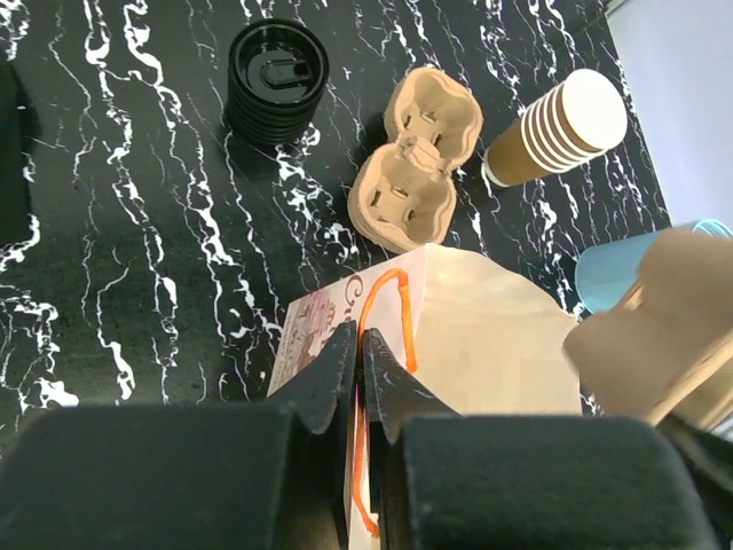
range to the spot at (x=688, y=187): 73.3 centimeters
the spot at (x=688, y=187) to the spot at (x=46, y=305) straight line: 90.2 centimeters
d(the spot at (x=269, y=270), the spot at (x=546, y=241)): 38.5 centimeters
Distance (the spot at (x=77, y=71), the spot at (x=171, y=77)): 8.3 centimeters
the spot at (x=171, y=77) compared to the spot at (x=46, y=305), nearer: the spot at (x=46, y=305)
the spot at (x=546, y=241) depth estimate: 61.9 centimeters
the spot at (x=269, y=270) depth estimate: 46.6 centimeters
